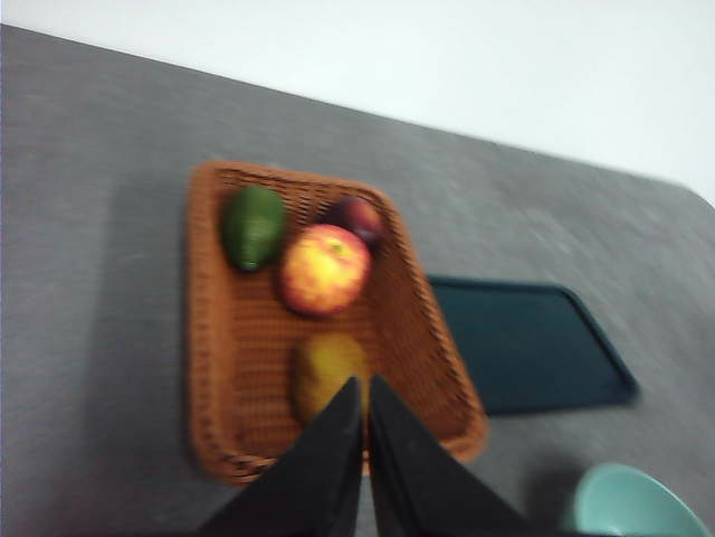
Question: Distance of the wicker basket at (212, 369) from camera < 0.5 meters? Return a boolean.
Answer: true

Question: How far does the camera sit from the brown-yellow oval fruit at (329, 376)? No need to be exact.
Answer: The camera is 0.34 meters from the brown-yellow oval fruit at (329, 376).

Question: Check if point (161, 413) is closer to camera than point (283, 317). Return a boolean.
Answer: true

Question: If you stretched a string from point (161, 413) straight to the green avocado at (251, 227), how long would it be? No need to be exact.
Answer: roughly 0.15 meters

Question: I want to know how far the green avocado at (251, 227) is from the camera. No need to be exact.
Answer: It's about 0.41 meters away.

